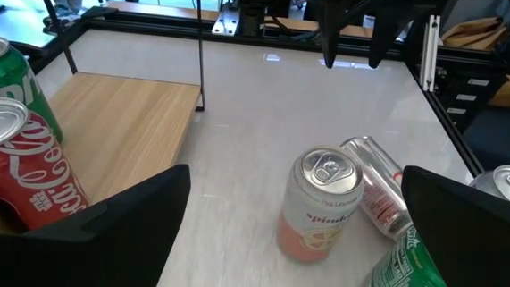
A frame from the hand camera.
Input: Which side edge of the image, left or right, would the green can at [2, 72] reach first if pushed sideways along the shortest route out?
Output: left
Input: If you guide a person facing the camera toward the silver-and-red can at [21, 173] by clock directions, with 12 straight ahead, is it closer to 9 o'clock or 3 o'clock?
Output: 3 o'clock
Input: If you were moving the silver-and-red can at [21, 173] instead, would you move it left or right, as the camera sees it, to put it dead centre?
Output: right
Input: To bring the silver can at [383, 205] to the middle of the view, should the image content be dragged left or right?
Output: left
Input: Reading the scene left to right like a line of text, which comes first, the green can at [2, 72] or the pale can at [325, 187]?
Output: the green can
